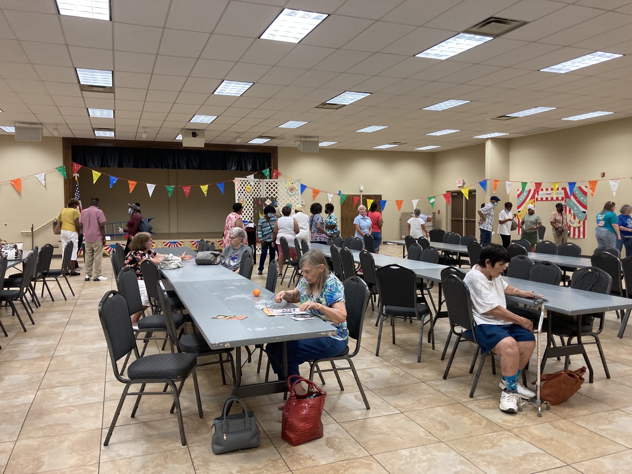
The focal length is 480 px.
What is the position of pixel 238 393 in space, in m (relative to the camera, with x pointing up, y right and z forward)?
(-0.91, -0.45, 2.77)

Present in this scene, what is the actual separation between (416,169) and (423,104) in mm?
7672

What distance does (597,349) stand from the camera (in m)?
4.30

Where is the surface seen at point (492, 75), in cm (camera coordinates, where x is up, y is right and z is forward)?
(221, 243, 656)

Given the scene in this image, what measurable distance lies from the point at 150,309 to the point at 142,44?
3060 mm

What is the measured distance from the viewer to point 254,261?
11.1 meters

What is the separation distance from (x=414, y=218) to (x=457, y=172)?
5.57 metres

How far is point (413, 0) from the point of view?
13.6ft

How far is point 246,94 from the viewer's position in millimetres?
7531

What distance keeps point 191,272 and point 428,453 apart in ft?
10.0

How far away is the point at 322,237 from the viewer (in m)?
9.12

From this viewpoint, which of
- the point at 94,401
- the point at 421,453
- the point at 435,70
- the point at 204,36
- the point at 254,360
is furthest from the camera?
the point at 435,70

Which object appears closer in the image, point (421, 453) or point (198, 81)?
point (421, 453)

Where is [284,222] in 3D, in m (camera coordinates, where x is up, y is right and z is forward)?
(0.26, -0.56, 8.40)

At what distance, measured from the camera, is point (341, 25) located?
4.70m

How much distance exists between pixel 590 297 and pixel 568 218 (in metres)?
9.06

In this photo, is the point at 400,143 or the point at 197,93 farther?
the point at 400,143

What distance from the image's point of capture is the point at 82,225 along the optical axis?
8586mm

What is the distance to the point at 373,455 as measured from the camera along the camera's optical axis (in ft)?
8.35

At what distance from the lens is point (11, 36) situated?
4836 mm

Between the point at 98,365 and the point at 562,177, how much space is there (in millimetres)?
11130

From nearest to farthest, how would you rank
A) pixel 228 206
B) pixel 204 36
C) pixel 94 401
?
pixel 94 401 < pixel 204 36 < pixel 228 206

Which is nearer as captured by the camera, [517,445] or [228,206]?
[517,445]
